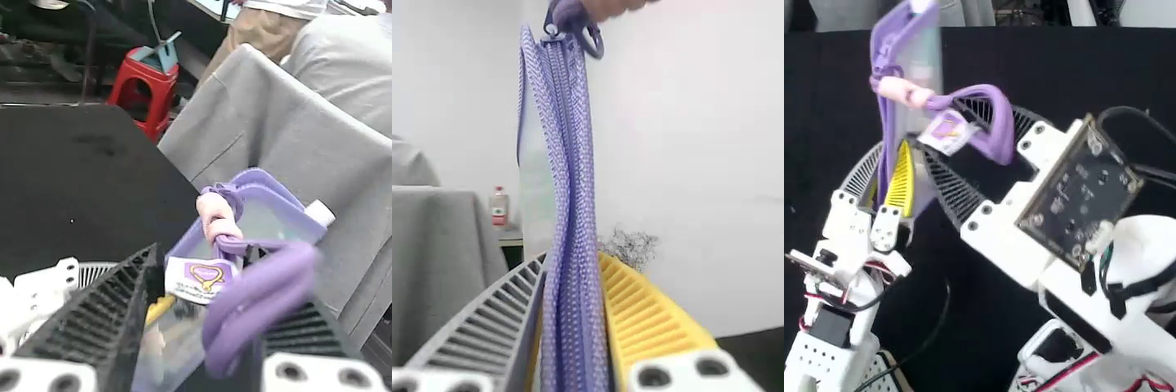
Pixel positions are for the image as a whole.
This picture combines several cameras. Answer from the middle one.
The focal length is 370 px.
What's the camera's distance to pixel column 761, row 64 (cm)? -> around 78.1 cm
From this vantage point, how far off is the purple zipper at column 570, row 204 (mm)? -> around 122 mm
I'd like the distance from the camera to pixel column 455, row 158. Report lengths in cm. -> around 187.6 cm
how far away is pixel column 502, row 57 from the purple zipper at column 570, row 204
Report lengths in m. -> around 1.987 m
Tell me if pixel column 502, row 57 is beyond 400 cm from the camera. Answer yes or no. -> no
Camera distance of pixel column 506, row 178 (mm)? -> around 1967 mm
